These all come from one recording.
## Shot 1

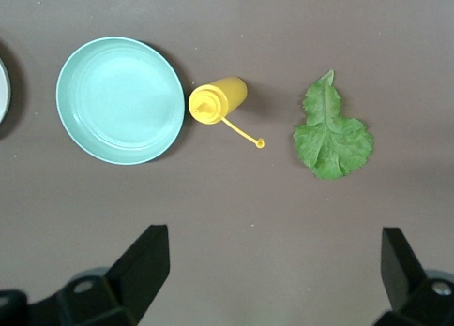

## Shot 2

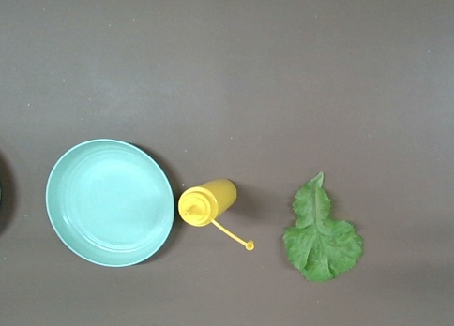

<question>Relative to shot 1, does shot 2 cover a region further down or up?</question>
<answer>Up</answer>
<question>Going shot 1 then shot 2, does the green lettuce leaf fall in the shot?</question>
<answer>Yes</answer>
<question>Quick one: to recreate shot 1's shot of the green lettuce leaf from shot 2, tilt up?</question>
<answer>No</answer>
